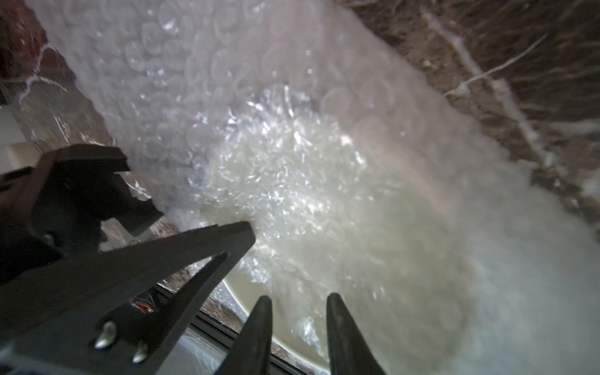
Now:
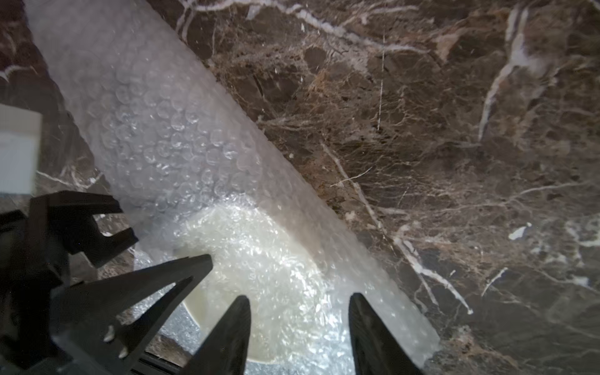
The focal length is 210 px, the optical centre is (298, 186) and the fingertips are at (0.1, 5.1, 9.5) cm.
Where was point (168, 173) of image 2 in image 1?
[166, 84]
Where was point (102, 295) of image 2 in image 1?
[76, 283]
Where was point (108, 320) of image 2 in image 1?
[95, 317]
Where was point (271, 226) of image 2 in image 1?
[350, 148]
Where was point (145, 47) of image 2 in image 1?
out of view
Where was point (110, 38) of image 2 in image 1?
out of view
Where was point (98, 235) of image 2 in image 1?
[125, 196]
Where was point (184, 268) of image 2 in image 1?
[213, 241]
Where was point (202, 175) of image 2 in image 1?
[212, 66]
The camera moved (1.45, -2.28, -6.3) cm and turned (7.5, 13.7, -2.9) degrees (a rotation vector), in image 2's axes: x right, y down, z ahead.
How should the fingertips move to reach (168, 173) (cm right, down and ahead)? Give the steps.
Same point in image 1: (166, 84)
Lens distortion: small
Corrected for the turn = (166, 84) rotated by (-7.5, -13.7, 2.9) degrees = (100, 91)
Parallax in y = 91 − 173 = -82 px
Pixels from centre = 91 − 186 = -95 px
Depth = (focal length × move down − pixels from centre × move ahead) / parallax = (210 × (-2.28) − (-95) × (-6.3)) / (-82) = (-478.8 − 598.5) / (-82) = -1077.3 / (-82) = 13.1 cm
Right of the camera = (x − centre x) × depth / focal length = (168 − 298) × 13.1 / 210 = -8.1 cm
Down from the camera = (y − centre y) × depth / focal length = (173 − 186) × 13.1 / 210 = -0.8 cm
Offset = (right, down, depth) − fingertips = (-8.1, -0.8, 13.1) − (0.1, 5.1, 9.5) = (-8.2, -5.9, 3.6) cm
Is that point where the fingertips would close? no
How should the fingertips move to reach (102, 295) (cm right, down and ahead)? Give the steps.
Same point in image 1: (76, 283)
Lens distortion: small
Corrected for the turn = (76, 283) rotated by (-7.5, -13.7, 2.9) degrees = (-113, 350)
Parallax in x = -113 − 102 = -215 px
Pixels from centre = -113 − 298 = -411 px
Depth = (focal length × move right − pixels from centre × move ahead) / parallax = (210 × 1.45 − (-411) × (-6.3)) / (-215) = (304.5 − 2589.3) / (-215) = -2284.8 / (-215) = 10.6 cm
Right of the camera ≈ -10.0 cm
Down from the camera ≈ 5.2 cm
Offset = (right, down, depth) − fingertips = (-10.0, 5.2, 10.6) − (0.1, 5.1, 9.5) = (-10.1, 0.1, 1.1) cm
Is that point where the fingertips would close? no
